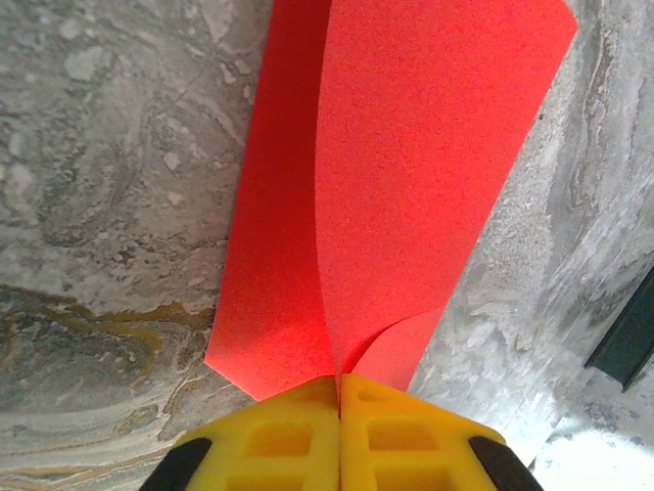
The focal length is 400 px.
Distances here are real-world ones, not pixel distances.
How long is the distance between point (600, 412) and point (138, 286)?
0.709 m

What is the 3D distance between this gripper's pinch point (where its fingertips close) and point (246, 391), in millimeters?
25

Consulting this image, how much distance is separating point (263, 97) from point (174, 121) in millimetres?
16

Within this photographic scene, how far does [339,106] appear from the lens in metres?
0.078

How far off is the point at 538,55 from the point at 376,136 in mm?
63

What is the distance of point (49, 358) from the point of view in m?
0.071

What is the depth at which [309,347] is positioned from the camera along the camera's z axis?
100 millimetres

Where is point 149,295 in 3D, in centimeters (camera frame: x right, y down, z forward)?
(-3.5, 0.9, 7.7)

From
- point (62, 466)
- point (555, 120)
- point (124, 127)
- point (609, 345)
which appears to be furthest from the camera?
point (609, 345)

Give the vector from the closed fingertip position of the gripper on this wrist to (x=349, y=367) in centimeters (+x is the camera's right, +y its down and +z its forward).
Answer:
(0.4, 0.2, 3.0)

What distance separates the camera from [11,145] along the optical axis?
2.12 inches

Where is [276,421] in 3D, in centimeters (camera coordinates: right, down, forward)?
(-1.0, 3.1, 7.0)

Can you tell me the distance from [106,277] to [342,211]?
0.049 meters

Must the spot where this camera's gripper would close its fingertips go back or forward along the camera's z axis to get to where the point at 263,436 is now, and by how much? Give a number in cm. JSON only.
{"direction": "back", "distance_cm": 2.2}

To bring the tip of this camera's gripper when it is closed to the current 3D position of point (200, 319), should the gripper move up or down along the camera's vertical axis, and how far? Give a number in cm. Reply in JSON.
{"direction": "up", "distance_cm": 1.9}

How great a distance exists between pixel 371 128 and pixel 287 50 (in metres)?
0.025

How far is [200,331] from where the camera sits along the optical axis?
89mm

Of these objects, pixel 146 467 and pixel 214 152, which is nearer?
pixel 214 152

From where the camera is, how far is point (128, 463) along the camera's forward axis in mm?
94

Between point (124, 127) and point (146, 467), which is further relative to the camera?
point (146, 467)

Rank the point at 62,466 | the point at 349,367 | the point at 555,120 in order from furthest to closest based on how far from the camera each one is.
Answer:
the point at 555,120, the point at 349,367, the point at 62,466

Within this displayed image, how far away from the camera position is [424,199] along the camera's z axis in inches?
4.32

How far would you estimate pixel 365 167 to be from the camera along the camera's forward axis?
9.0 centimetres

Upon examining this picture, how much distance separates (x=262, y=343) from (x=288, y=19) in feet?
0.223

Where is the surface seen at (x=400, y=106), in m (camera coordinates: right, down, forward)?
(0.015, -0.031, 0.088)

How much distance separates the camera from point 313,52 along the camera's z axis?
0.071m

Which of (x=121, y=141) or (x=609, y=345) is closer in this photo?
(x=121, y=141)
